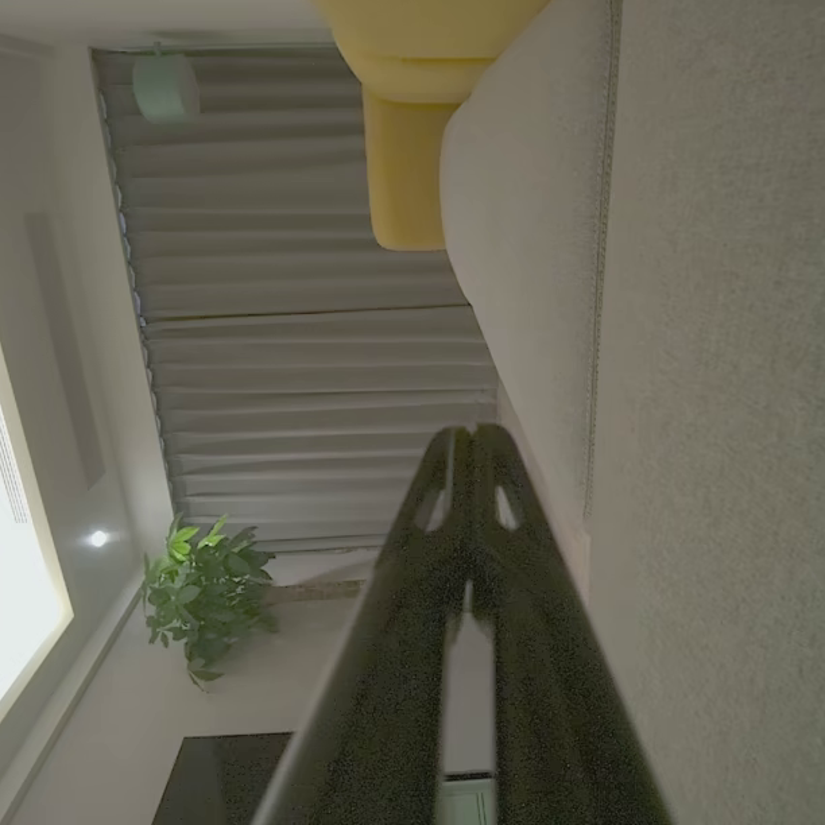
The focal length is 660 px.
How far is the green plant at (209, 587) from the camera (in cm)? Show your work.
Actual span ≈ 72.6 cm
Edge pixels: (149, 641), (256, 547)
Apparent span = sqrt((256 - 149)^2 + (641 - 547)^2) = 142 px
Depth = focal length * actual span / apparent span = 660 * 72.6 / 142 = 337.4 cm
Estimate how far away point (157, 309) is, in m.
3.77
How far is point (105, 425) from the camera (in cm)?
386.3
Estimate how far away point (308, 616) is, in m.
3.63
